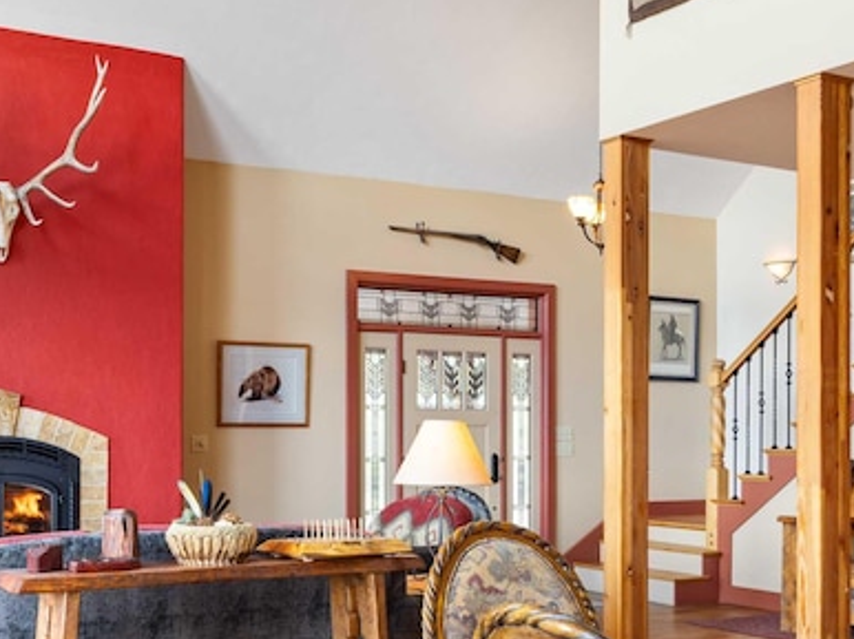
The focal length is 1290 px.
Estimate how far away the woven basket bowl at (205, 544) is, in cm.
423.4
